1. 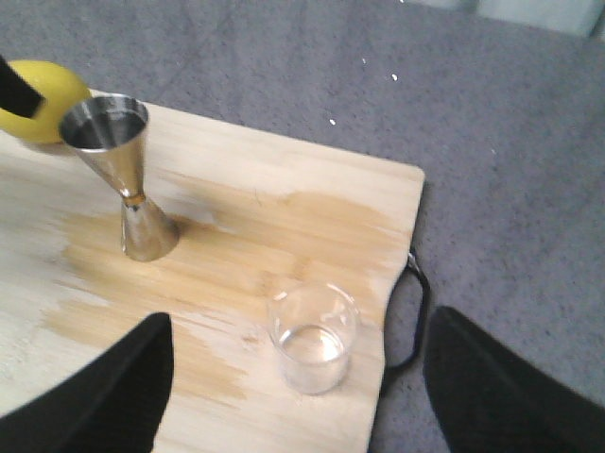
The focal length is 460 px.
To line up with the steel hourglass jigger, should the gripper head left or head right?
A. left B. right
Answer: A
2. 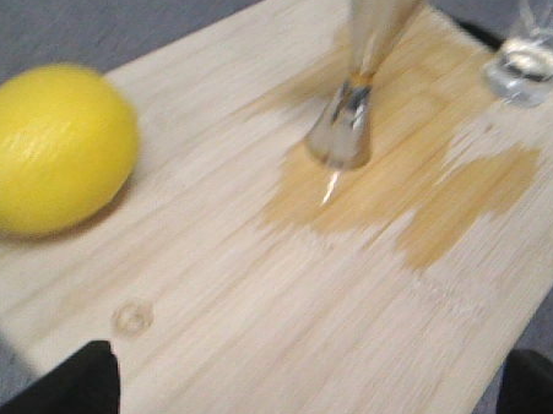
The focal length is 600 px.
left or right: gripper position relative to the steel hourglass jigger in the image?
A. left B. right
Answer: A
